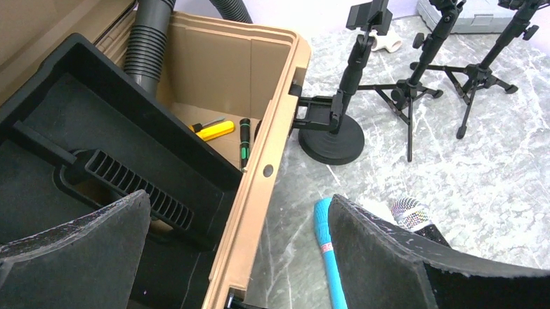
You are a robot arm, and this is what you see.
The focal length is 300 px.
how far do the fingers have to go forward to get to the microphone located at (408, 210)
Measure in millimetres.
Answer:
122
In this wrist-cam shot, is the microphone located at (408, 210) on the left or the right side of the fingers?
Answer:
right
